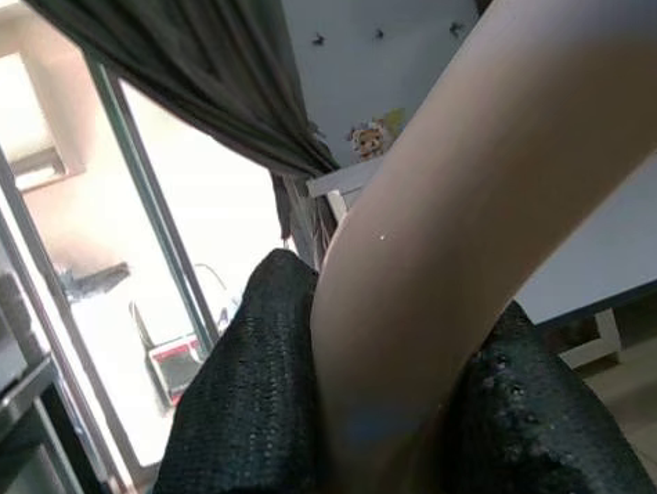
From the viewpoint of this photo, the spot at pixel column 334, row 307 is seven centimetres away.
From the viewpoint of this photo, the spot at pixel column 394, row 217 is six centimetres away.
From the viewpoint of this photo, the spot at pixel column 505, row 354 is seven centimetres away.
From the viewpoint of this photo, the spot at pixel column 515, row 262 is six centimetres away.
